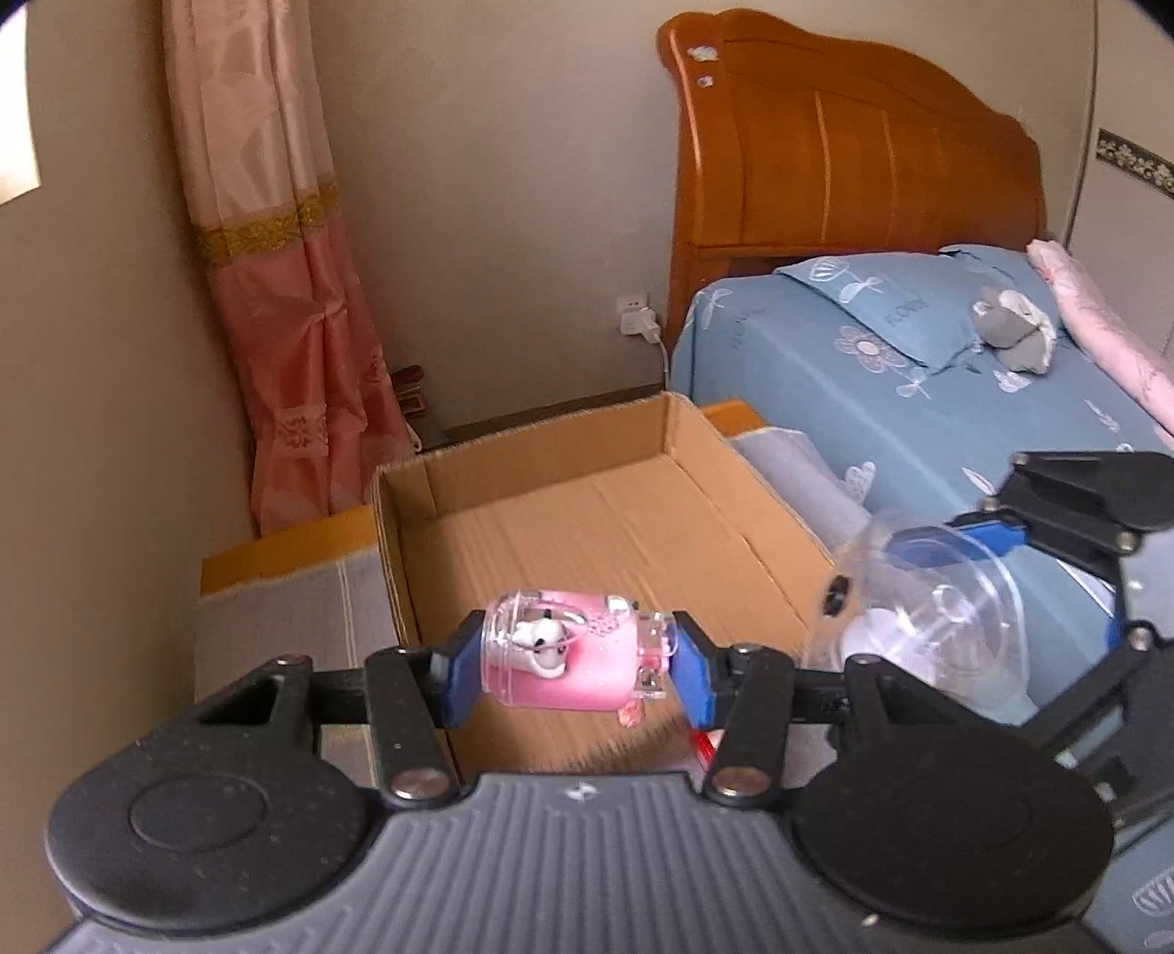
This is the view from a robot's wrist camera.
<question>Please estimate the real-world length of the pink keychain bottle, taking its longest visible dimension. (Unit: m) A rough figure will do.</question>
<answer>My estimate is 0.05 m.</answer>
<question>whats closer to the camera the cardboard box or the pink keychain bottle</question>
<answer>The pink keychain bottle, I think.</answer>
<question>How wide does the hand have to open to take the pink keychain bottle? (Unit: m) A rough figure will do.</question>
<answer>Maybe 0.03 m.</answer>
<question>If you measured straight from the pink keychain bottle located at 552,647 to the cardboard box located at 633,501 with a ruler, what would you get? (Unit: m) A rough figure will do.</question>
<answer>Just about 0.32 m.</answer>
